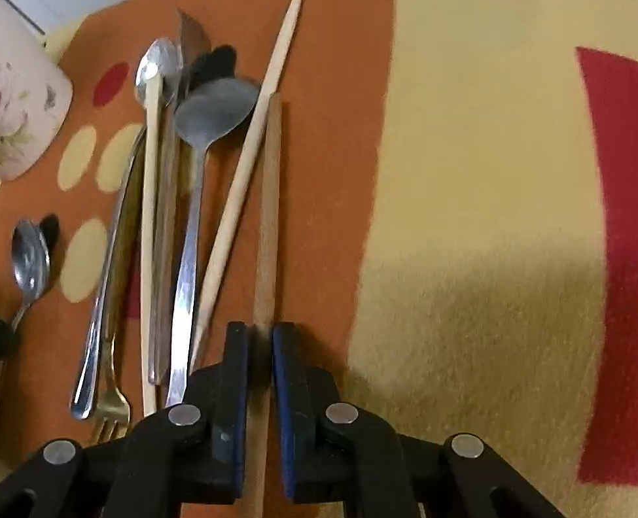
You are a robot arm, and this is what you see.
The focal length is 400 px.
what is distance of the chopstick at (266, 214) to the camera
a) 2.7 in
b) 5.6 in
b
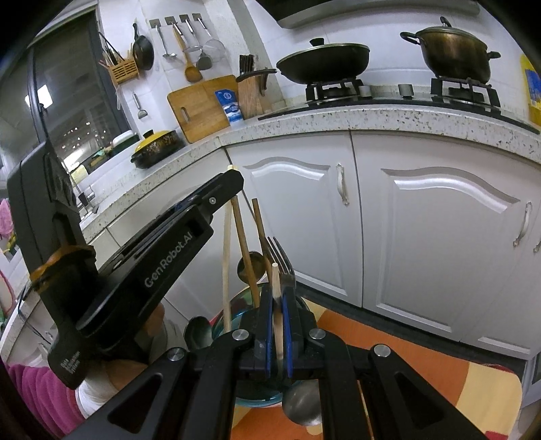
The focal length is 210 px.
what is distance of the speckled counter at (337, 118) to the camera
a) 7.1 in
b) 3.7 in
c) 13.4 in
c
